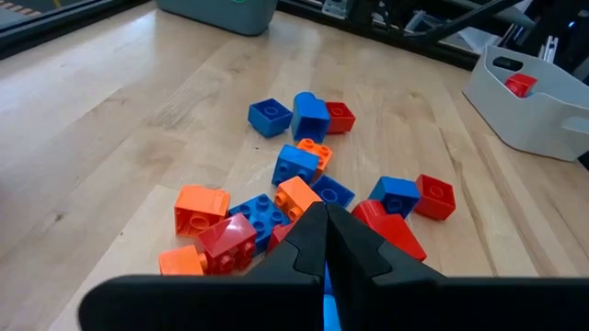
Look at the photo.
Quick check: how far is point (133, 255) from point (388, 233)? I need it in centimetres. 16.6cm.
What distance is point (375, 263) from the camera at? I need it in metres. 0.062m.
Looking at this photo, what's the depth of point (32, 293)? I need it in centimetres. 15.5cm.
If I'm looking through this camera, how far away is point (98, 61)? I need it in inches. 12.7in.
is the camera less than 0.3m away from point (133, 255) Yes.
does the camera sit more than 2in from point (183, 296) No.
